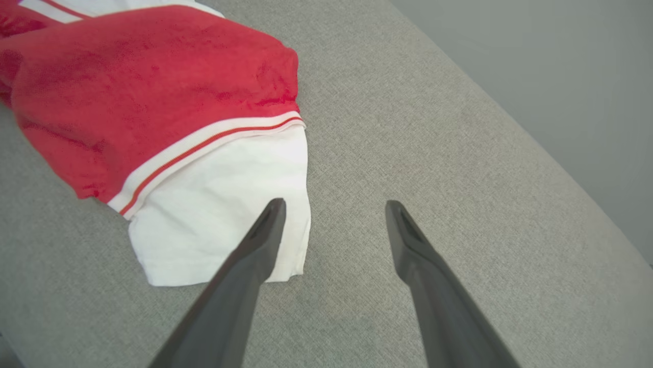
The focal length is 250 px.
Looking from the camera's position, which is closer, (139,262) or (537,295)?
(139,262)

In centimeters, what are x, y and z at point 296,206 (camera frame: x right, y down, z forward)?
(-2.2, 1.8, 19.3)

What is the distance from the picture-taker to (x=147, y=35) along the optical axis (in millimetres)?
158

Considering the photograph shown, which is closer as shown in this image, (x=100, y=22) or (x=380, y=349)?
(x=100, y=22)

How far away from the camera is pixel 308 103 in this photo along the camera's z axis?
0.755 feet

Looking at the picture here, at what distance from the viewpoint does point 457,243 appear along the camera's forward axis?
223mm

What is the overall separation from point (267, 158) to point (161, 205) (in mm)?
77

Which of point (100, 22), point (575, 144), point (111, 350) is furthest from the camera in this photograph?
point (575, 144)

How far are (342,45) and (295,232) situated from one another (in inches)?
7.83

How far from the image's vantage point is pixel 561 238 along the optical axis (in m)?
0.26

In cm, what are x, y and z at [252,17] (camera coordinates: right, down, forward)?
(-7.2, -16.4, 24.5)

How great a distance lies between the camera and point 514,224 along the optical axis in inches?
9.66

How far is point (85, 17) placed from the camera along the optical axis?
16.9cm

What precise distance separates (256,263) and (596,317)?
1.168ft

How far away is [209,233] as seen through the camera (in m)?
0.17

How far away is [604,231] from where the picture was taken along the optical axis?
28.2 centimetres

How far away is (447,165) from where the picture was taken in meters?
0.25

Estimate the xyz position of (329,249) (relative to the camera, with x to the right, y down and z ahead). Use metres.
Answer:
(0.003, 0.052, 0.199)

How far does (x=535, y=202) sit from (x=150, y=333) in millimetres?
368

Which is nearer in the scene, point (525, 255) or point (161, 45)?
point (161, 45)

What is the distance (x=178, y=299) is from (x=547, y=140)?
0.62 m

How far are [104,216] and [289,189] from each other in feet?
0.45

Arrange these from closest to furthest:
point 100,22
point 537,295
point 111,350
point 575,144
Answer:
point 100,22, point 111,350, point 537,295, point 575,144
